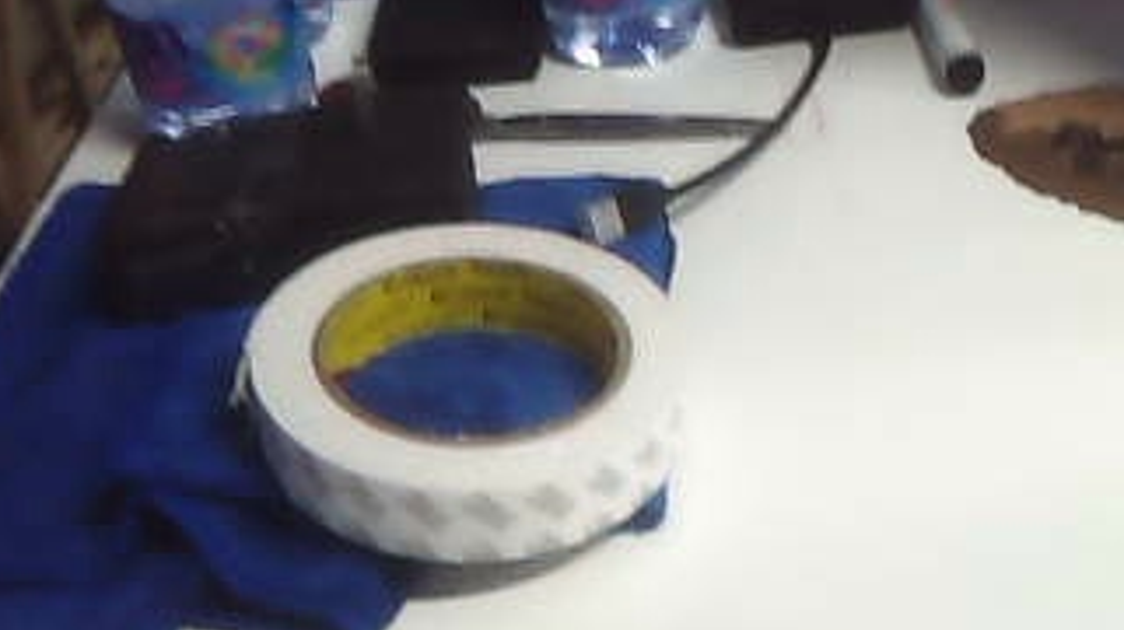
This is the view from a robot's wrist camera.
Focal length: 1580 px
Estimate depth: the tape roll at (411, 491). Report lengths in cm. roughly 38.9cm
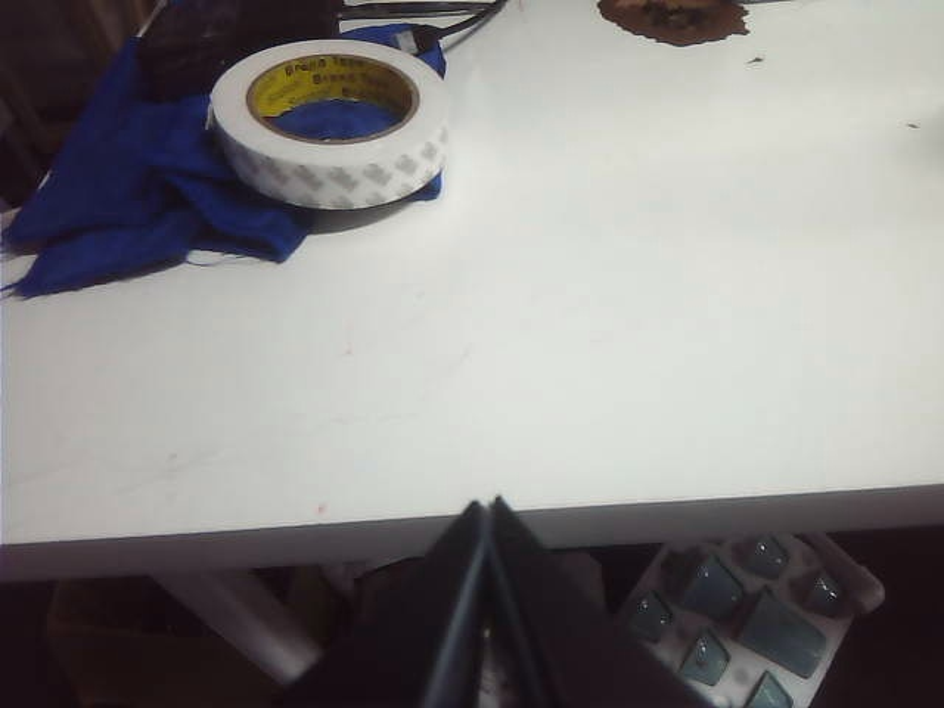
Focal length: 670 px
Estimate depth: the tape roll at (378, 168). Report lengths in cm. roughly 31.2cm
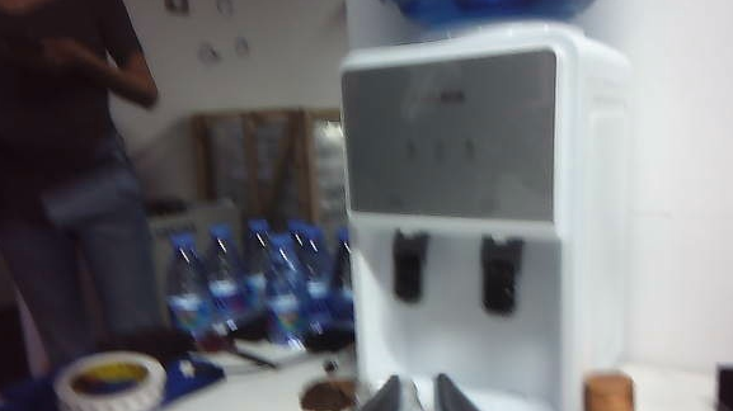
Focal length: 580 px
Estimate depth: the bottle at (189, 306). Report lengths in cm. roughly 91.0cm
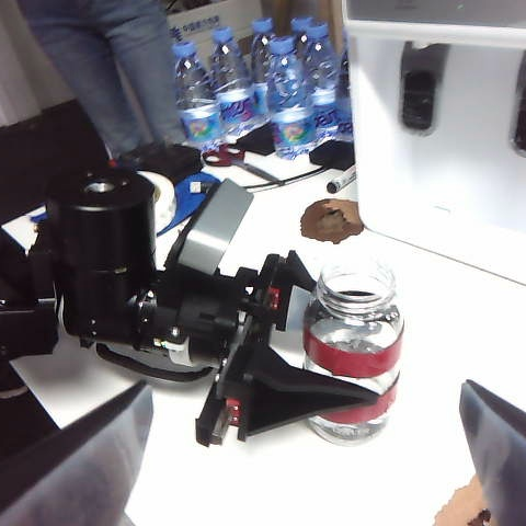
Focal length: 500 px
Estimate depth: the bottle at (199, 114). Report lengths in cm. roughly 79.4cm
